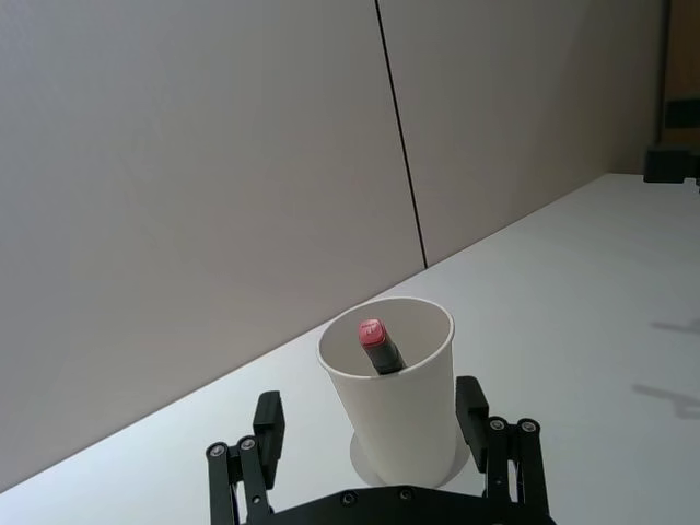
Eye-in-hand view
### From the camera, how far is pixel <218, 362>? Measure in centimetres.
about 47.8 cm

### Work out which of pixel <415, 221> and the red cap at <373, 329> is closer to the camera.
the red cap at <373, 329>

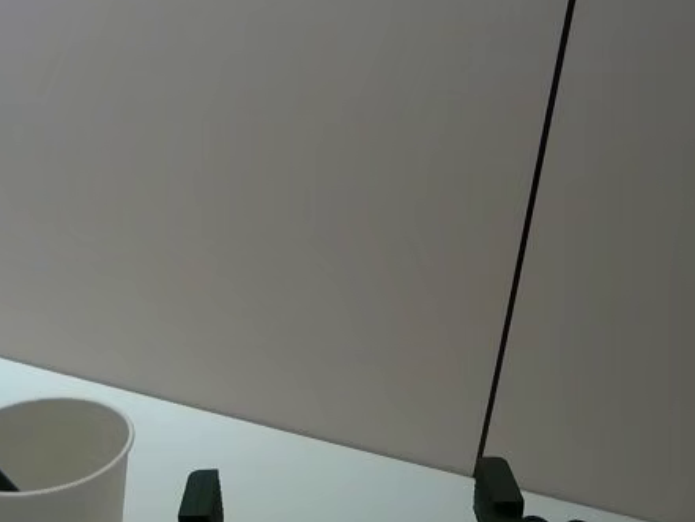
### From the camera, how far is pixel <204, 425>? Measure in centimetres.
about 52.9 cm

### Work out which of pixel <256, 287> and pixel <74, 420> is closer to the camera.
pixel <74, 420>

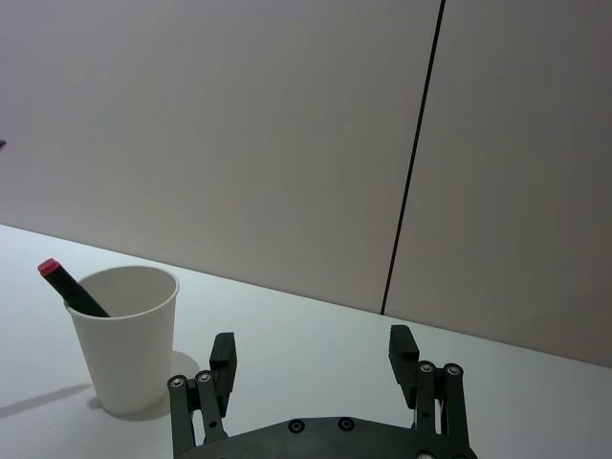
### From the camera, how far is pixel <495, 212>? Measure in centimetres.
about 42.3 cm

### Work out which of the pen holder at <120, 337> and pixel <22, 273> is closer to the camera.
the pen holder at <120, 337>

